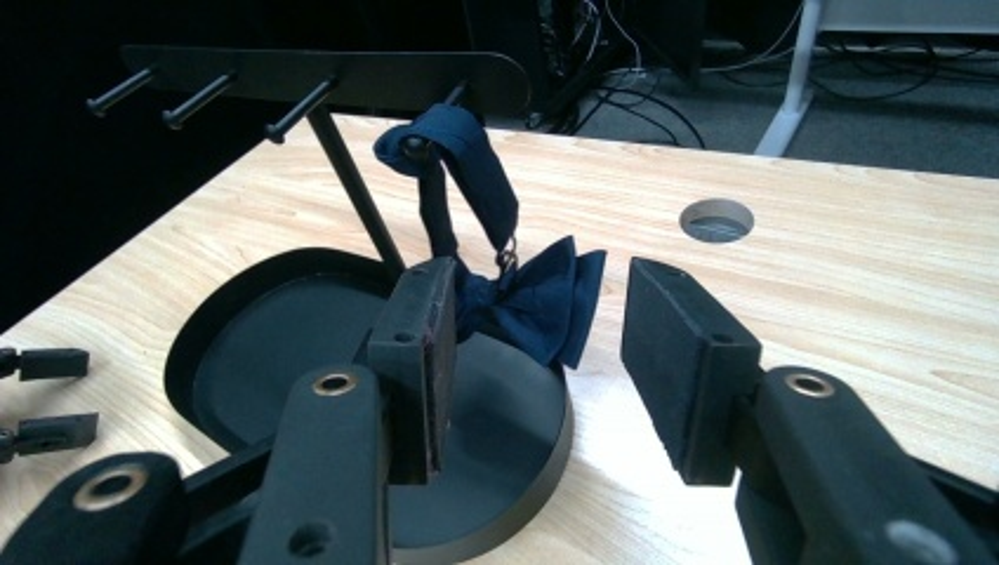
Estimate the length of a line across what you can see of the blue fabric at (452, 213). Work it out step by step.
Physical span ~ 11.4 cm
Edge pixels: (379, 138), (584, 350)
Apparent span = sqrt((584 - 379)**2 + (350 - 138)**2) = 295 px
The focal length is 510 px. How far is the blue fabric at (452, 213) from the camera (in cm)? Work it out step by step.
Depth = focal length * physical span / apparent span = 510 * 11.4 / 295 = 19.7 cm
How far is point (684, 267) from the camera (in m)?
0.34
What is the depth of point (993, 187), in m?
0.33
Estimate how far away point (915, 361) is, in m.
0.26
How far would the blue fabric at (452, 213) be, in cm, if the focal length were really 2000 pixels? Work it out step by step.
Depth = focal length * physical span / apparent span = 2000 * 11.4 / 295 = 77.3 cm
